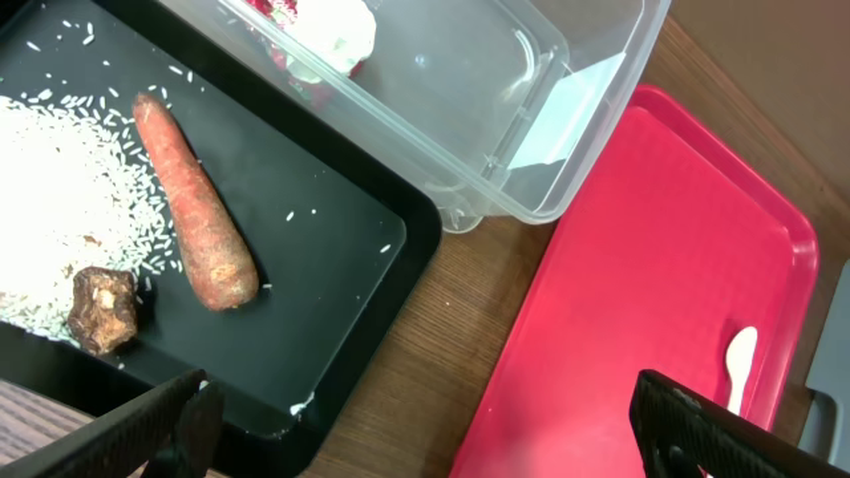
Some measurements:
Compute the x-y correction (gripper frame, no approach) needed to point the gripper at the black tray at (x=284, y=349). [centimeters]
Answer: 8.8 left; 10.9 down
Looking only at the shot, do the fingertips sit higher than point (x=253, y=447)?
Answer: yes
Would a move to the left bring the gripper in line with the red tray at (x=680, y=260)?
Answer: no
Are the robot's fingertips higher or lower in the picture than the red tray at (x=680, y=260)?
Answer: lower
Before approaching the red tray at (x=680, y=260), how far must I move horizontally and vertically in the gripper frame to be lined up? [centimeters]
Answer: 23.3 right; 11.7 down
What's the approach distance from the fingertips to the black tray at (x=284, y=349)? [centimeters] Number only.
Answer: 14.2
